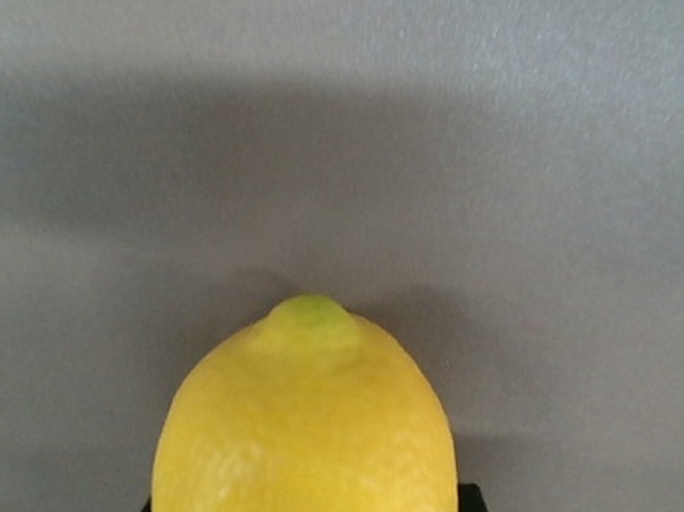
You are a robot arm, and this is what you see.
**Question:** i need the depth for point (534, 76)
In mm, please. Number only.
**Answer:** 147

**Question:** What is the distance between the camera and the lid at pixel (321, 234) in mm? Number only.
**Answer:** not visible

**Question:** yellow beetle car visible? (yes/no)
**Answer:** no

